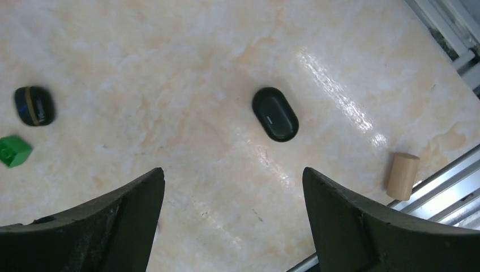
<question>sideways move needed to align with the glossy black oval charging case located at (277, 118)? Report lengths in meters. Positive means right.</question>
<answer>+0.05</answer>
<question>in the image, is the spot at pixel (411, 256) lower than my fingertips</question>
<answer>Yep</answer>
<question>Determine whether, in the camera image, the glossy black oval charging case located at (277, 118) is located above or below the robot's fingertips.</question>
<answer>Above</answer>
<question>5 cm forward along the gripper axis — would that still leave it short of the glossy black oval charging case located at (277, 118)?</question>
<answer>Yep</answer>
